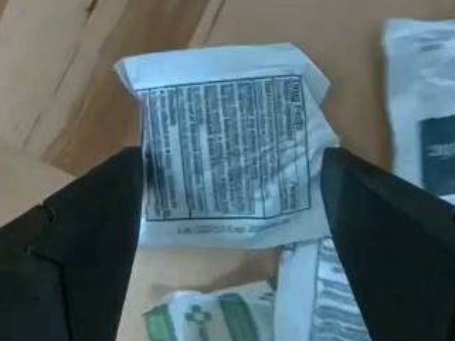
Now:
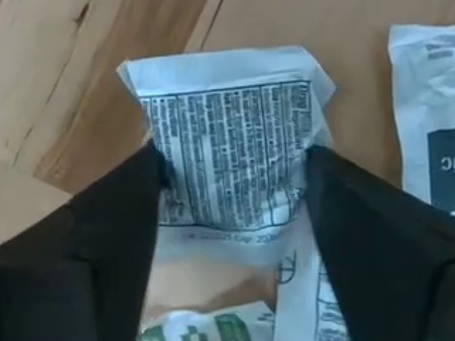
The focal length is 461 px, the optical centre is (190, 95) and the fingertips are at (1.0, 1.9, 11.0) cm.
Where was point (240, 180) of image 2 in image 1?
[234, 168]
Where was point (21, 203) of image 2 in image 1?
[30, 186]
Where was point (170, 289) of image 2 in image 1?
[172, 270]
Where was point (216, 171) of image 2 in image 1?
[211, 158]
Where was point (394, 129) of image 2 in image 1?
[388, 118]
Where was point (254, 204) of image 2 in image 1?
[247, 193]
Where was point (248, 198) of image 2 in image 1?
[241, 186]
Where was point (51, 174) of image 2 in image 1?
[60, 158]
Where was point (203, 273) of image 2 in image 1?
[203, 256]
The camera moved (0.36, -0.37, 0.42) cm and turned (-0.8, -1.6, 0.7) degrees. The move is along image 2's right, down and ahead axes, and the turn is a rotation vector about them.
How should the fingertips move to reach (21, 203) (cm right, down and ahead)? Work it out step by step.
In image 1: (30, 186)
Lens distortion: small
With the camera's turn undone = (30, 186) rotated by (0.8, 1.6, -0.7) degrees = (46, 180)
Shift in x = 46 − 21 = 25 px
Pixels from centre = 46 − 190 = -144 px
Depth = (focal length × move right − pixels from centre × move ahead) / shift = (461 × 0.36 − (-144) × 0.42) / 25 = (165.96 − (-60.48)) / 25 = 226.44 / 25 = 9.1 cm
Right of the camera = (x − centre x) × depth / focal length = (21 − 190) × 9.1 / 461 = -3.3 cm
Down from the camera = (y − centre y) × depth / focal length = (203 − 95) × 9.1 / 461 = 2.1 cm
Offset = (right, down, depth) − fingertips = (-3.3, 2.1, 9.1) − (1.0, 1.9, 11.0) = (-4.3, 0.2, -1.9) cm
Between the fingers? maybe
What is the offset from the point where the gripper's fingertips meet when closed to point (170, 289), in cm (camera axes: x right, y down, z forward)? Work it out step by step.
In image 1: (172, 270)
Lens distortion: small
With the camera's turn undone = (172, 270) rotated by (0.8, 1.6, -0.7) degrees = (187, 263)
Shift in y = 263 − 289 = -26 px
Pixels from centre = 263 − 95 = 168 px
Depth = (focal length × move down − pixels from centre × move ahead) / shift = (461 × (-0.37) − 168 × 0.42) / (-26) = (-170.57 − 70.56) / (-26) = -241.13 / (-26) = 9.3 cm
Right of the camera = (x − centre x) × depth / focal length = (170 − 190) × 9.3 / 461 = -0.4 cm
Down from the camera = (y − centre y) × depth / focal length = (289 − 95) × 9.3 / 461 = 3.9 cm
Offset = (right, down, depth) − fingertips = (-0.4, 3.9, 9.3) − (1.0, 1.9, 11.0) = (-1.4, 2.0, -1.7) cm
Between the fingers? maybe
